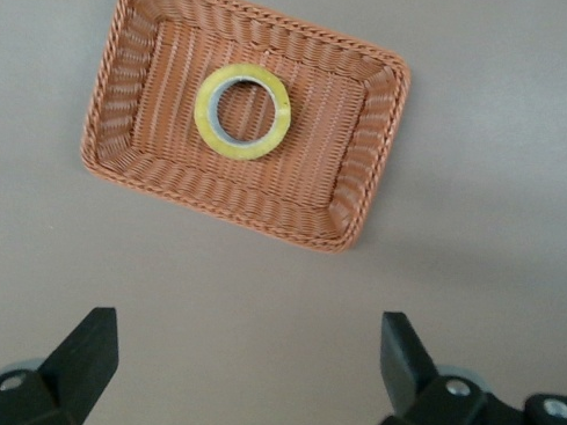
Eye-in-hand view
Would the basket @ 304,195 overhang the gripper less than the tape does?
no
Should a claim that the tape takes up less space than the basket @ 304,195 be corrected?
no
